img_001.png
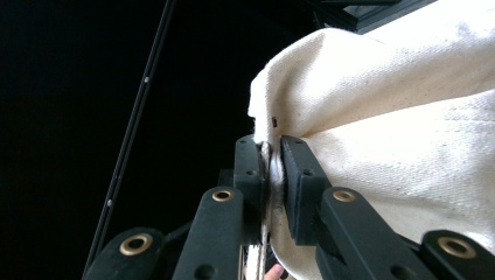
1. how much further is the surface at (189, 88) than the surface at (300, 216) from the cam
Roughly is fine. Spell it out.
one hundred twelve centimetres
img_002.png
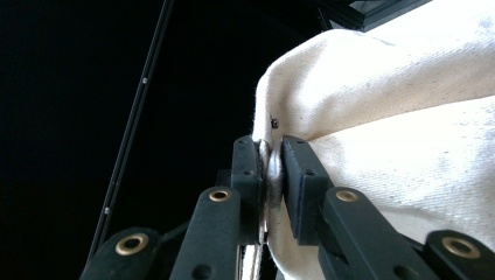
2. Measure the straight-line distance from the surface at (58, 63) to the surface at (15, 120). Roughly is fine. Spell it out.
twenty-five centimetres
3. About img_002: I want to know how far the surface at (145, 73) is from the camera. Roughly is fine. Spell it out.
one hundred five centimetres
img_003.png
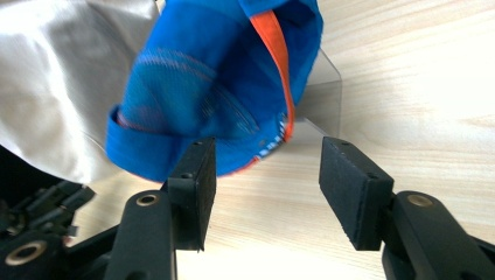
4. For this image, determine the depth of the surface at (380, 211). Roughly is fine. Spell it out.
seven centimetres
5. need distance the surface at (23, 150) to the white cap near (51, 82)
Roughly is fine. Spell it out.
six centimetres
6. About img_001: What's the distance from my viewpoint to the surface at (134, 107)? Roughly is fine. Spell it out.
one hundred eight centimetres
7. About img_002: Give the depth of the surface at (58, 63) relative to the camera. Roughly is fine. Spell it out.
ninety-three centimetres
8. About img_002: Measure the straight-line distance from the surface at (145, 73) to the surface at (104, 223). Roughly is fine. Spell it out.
sixty-one centimetres
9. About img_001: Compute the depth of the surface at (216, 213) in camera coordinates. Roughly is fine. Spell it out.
seven centimetres
